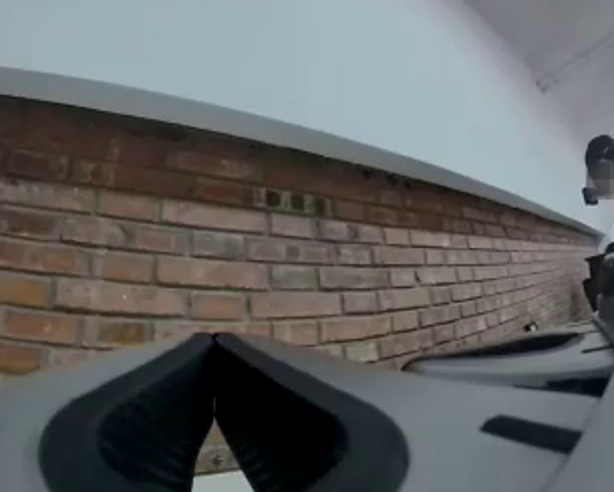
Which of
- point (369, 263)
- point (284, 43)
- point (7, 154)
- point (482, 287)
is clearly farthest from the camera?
point (482, 287)

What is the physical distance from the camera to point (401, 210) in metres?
0.95

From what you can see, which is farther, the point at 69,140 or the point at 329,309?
the point at 329,309

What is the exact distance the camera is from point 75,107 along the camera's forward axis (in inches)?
17.20

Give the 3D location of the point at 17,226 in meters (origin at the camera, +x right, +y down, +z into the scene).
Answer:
(-0.477, -0.011, 0.361)

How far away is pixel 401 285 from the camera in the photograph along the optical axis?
889mm

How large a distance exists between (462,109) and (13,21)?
1.33 meters

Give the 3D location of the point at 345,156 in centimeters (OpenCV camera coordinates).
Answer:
(10.0, -21.5, 74.5)

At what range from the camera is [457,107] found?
104.7 centimetres

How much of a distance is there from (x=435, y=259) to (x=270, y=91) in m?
0.75

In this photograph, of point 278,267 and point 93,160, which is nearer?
point 93,160

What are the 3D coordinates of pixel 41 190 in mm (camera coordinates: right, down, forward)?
(-457, -82, 391)

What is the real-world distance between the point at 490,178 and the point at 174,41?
1096 mm

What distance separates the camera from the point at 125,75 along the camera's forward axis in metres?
0.37

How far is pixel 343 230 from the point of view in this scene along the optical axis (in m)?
0.79

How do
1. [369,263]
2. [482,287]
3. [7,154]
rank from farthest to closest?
1. [482,287]
2. [369,263]
3. [7,154]

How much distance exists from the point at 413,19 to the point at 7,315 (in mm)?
1593

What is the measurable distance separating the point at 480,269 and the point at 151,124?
122.7 centimetres

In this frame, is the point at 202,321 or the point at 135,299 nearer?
the point at 135,299

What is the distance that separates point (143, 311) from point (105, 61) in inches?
17.29

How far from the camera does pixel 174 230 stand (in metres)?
0.54

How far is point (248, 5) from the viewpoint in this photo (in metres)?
0.56

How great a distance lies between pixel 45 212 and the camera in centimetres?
39.4
